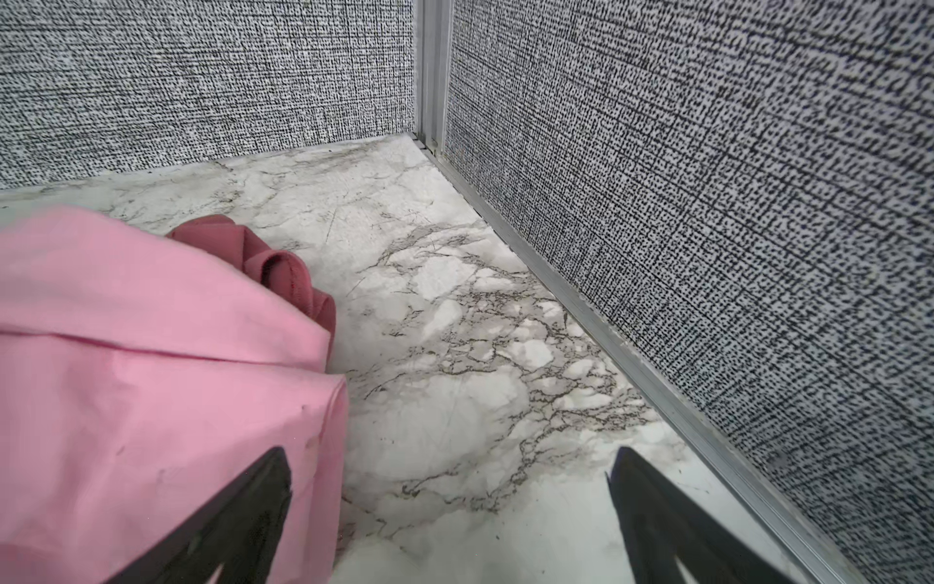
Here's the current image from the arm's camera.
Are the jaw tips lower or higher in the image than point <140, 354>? lower
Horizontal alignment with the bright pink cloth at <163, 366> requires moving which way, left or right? left
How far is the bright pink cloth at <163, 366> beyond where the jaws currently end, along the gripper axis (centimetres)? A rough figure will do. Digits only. 4
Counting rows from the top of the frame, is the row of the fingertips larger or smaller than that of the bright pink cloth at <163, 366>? larger
